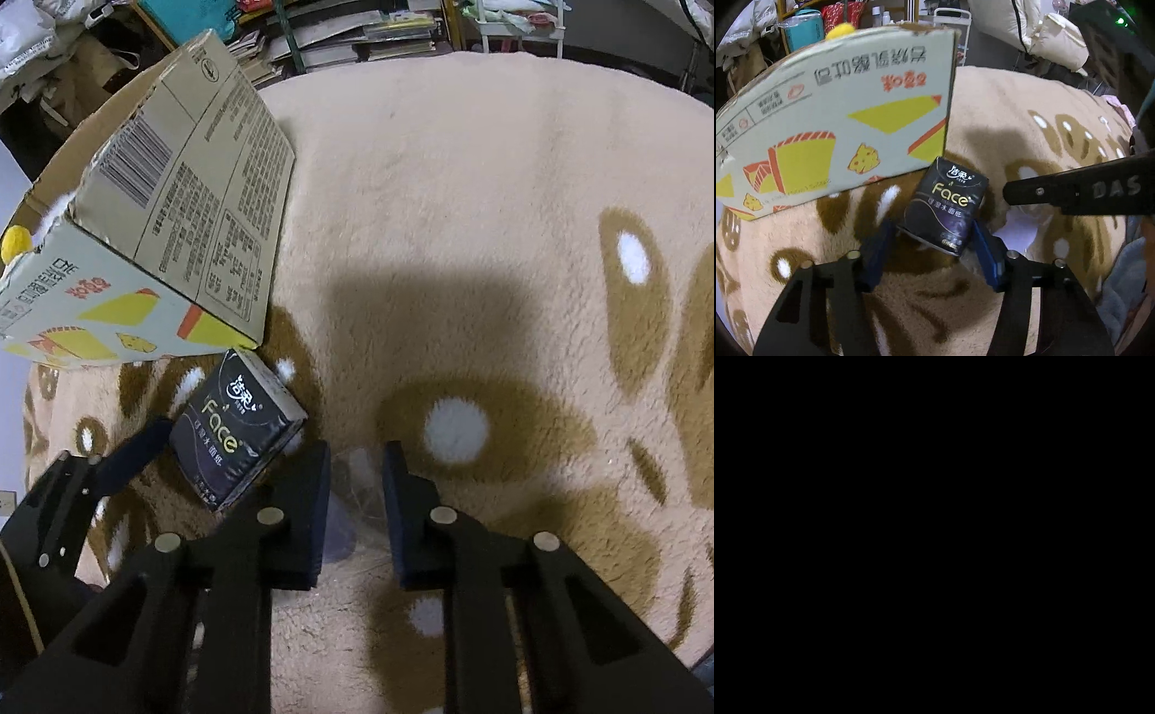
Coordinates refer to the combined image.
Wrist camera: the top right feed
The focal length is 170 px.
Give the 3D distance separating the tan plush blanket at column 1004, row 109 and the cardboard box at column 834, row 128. 23.0 centimetres
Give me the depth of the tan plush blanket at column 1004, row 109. 22.4 centimetres
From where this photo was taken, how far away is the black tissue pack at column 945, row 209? 11.6 centimetres
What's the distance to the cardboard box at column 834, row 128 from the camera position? 8.2 centimetres
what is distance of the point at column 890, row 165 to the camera 13.0 centimetres
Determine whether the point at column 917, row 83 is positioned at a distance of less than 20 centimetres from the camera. Yes
